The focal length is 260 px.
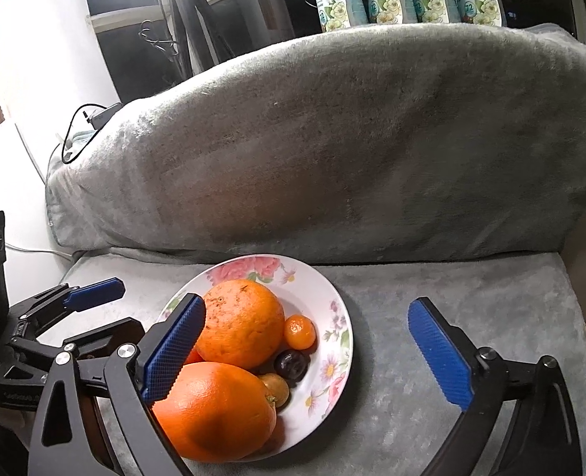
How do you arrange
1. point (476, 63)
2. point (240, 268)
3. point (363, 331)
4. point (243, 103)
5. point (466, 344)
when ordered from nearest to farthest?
point (466, 344)
point (476, 63)
point (243, 103)
point (363, 331)
point (240, 268)

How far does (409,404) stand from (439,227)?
136 millimetres

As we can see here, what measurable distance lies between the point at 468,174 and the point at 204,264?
0.958 ft

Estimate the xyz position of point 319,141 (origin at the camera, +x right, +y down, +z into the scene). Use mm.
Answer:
(18, -64, 162)

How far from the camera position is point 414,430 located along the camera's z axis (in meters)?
0.116

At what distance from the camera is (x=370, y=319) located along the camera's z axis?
0.190m

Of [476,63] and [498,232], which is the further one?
[498,232]

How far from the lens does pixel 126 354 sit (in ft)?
0.221

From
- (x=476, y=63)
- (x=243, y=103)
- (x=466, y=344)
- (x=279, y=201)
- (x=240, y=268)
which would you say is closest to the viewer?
(x=466, y=344)

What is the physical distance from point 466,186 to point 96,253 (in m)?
0.602

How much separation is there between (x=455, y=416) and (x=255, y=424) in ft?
0.413

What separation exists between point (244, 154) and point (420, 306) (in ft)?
0.500

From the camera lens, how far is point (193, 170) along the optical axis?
199 mm

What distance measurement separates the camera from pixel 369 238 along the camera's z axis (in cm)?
20.9

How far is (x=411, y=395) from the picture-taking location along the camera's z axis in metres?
0.136

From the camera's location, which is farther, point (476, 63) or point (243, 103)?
point (243, 103)

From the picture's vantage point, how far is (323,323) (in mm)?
181

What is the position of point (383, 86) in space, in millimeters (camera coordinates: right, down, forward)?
(53, -89, 125)

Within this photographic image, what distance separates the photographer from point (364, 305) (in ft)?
0.660

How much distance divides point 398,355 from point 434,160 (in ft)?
0.456

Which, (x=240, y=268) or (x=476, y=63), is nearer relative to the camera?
(x=476, y=63)

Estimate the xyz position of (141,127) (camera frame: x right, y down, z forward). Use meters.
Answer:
(-0.138, -0.097, 0.186)

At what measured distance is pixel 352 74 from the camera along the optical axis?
12.6cm
